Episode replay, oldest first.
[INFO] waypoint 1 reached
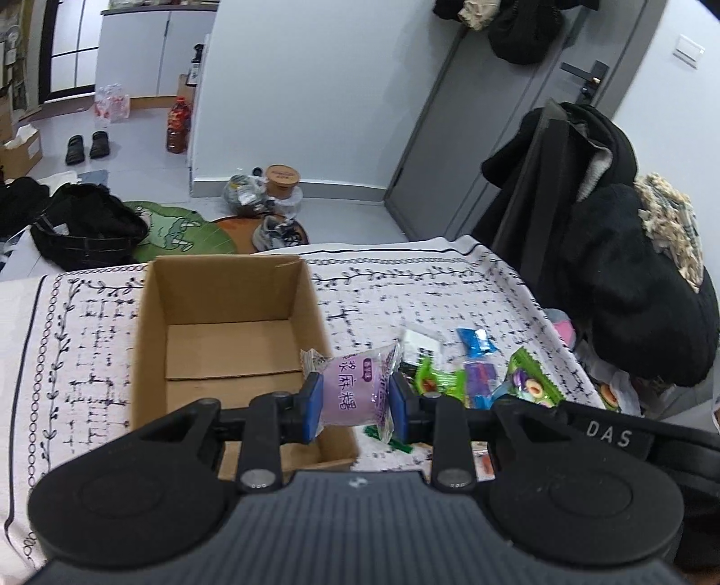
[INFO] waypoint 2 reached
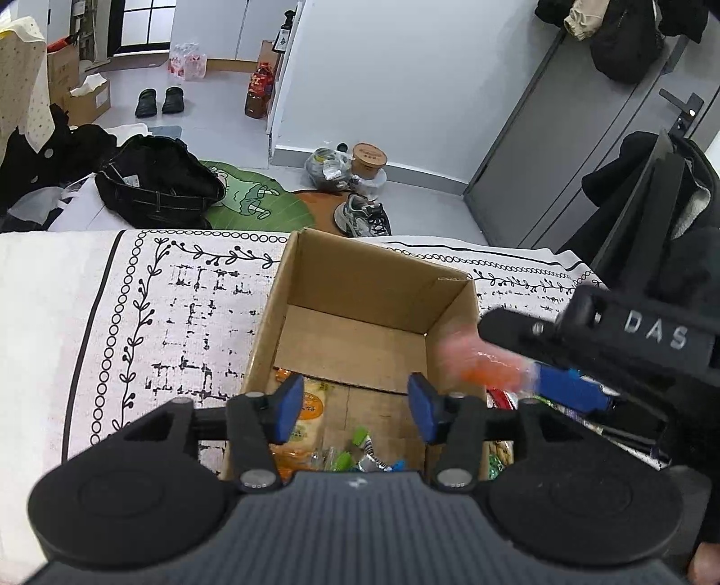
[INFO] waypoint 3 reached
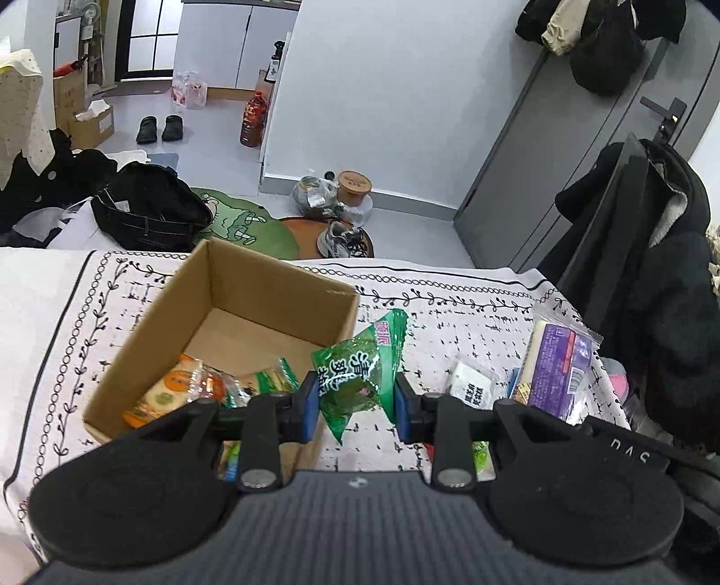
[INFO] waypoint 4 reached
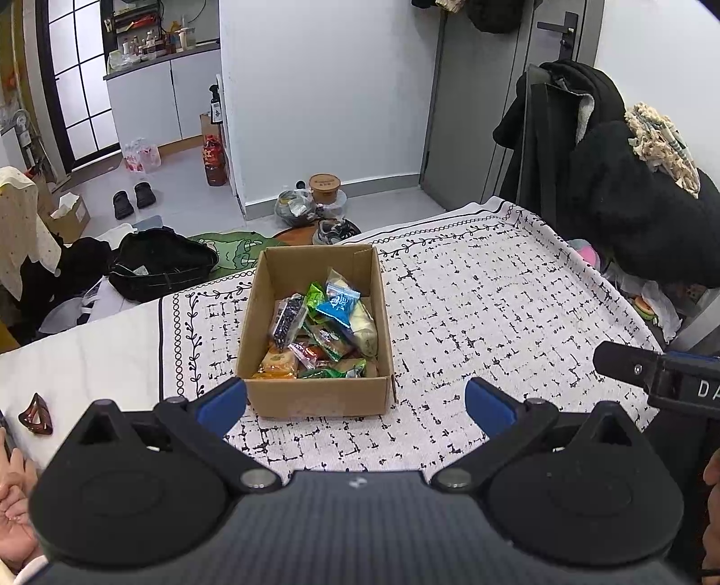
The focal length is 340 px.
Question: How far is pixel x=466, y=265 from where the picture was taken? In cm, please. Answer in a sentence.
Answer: The depth is 54.1cm.

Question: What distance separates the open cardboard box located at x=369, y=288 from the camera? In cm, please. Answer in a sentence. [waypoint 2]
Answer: That's 29.4cm.

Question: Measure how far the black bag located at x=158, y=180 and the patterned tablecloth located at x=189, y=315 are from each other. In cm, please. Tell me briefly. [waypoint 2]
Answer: Approximately 68.9cm.

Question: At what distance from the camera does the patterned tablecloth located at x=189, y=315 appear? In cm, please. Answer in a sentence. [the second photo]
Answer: I'd say 27.8cm.

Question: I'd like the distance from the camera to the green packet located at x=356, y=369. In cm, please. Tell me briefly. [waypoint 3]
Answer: Estimated at 13.2cm.

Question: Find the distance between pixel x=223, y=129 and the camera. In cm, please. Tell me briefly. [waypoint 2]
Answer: Depth: 128.6cm.

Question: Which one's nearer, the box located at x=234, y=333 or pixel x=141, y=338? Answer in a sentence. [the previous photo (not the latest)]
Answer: It's pixel x=141, y=338.

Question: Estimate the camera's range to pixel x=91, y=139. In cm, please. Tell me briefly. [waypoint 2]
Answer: Maybe 81.5cm.

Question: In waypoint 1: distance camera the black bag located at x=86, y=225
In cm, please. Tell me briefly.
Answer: 69.7cm or so.

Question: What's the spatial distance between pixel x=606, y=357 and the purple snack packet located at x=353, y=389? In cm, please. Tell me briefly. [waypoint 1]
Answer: approx 54.3cm

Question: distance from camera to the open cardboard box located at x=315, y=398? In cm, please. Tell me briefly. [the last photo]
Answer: Roughly 32.5cm from the viewpoint.

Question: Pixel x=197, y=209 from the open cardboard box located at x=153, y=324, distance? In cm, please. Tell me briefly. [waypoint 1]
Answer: approx 107.4cm

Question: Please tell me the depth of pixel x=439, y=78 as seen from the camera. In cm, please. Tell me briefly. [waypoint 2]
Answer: Around 104.3cm.

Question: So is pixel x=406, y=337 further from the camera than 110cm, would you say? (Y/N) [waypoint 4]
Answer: N

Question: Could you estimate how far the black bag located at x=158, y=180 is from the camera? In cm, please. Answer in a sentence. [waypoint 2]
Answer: The black bag located at x=158, y=180 sits about 74.4cm away.

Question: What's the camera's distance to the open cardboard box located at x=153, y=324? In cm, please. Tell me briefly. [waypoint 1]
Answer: Looks like 26.2cm.

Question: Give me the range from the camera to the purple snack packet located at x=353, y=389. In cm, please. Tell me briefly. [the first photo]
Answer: Around 13.9cm.

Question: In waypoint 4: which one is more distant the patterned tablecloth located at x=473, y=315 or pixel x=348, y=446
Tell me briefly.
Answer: The patterned tablecloth located at x=473, y=315, by depth.

